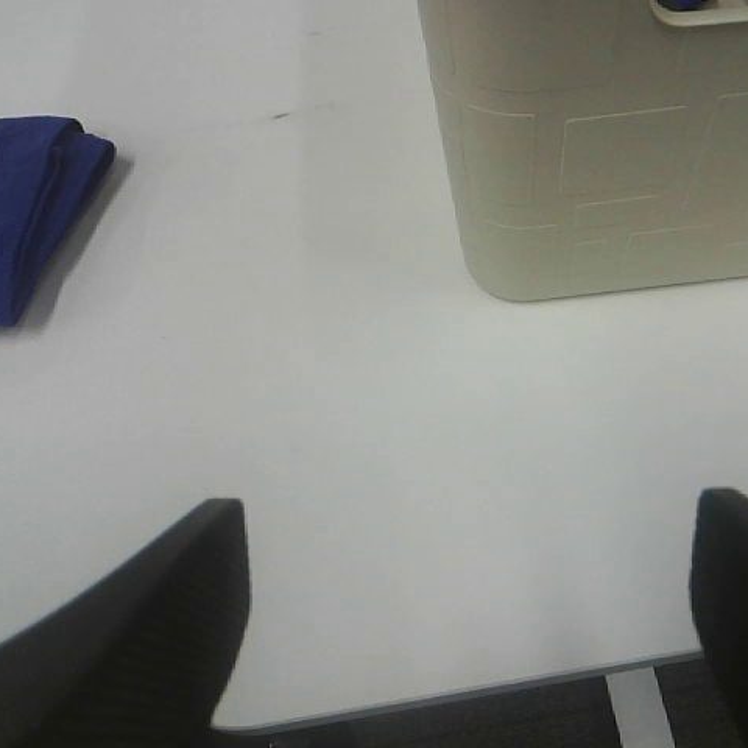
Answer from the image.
Input: Quick one: fingertip distance to the towel at column 33, row 167? In cm, please.
Output: around 37.9 cm
